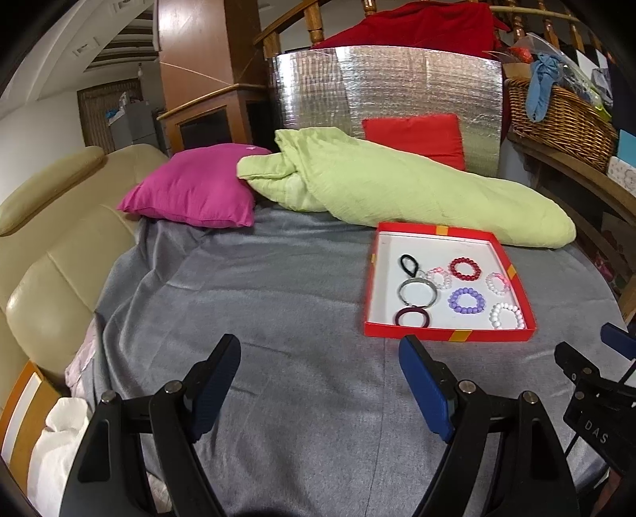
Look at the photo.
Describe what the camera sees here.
A shallow red-edged box with several bracelets and bands inside sits on a grey cloth, with black robot arms or grippers reaching in from the bottom and right. Behind it are a magenta cushion, a long pale-green bundle of fabric, a red cushion and a shiny silver panel. Cream padded seating is on the left, and a full wicker basket stands on a wooden shelf on the right.
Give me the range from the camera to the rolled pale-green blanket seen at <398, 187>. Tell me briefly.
About 45.6 centimeters.
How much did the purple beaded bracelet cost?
Can't tell from the photo.
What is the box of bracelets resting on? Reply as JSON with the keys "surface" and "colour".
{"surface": "cloth", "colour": "grey"}
